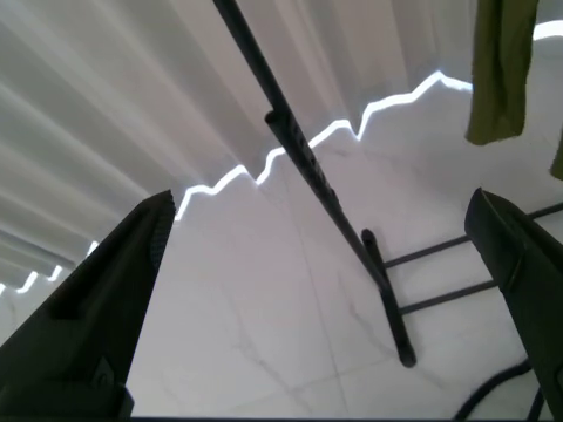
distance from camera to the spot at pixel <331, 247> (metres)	1.209
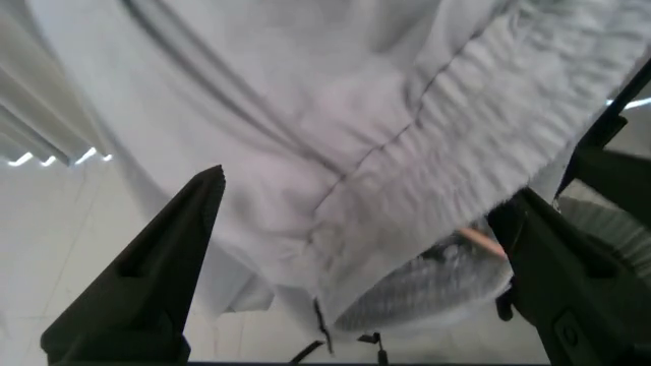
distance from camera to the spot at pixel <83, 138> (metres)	1.560
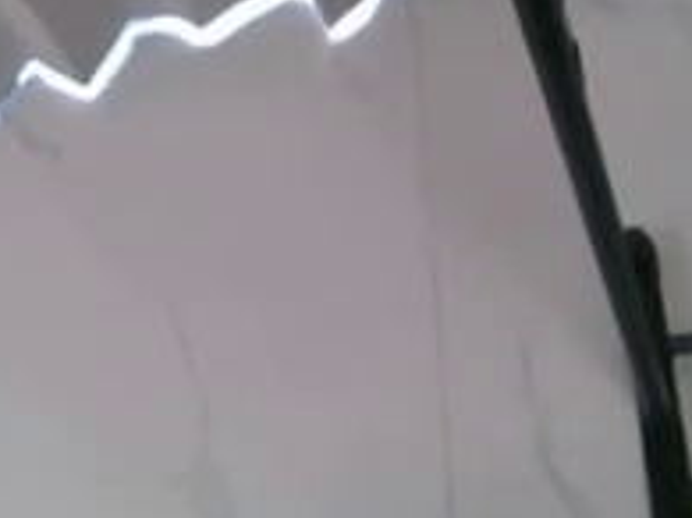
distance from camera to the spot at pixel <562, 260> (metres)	1.239
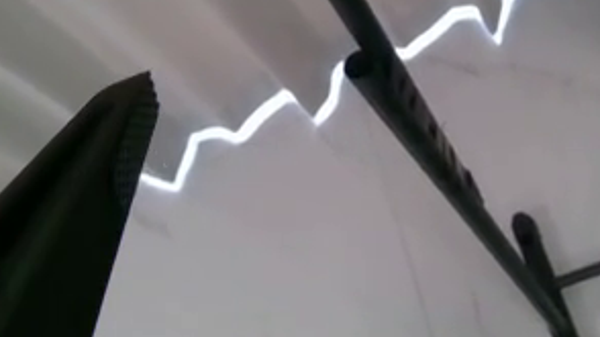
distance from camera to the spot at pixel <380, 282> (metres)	1.186
